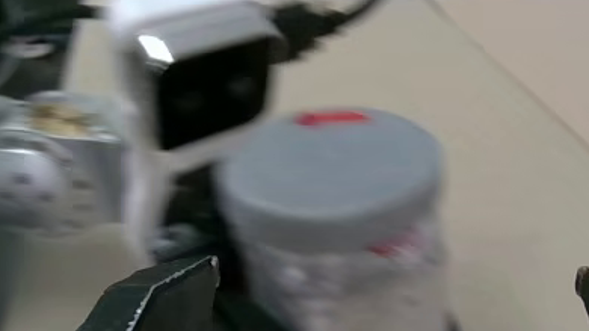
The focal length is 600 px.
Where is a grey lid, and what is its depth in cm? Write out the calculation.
Location: (334, 180)
Edge pixels: (218, 180), (440, 180)
Apparent size = 440 − 218 = 222 px
Actual size ≈ 5.1 cm
Depth = focal length × actual size / apparent size = 600 × 5.1 / 222 = 13.8 cm
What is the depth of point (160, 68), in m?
0.152
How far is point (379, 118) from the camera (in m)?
0.150
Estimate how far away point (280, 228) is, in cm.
12.5
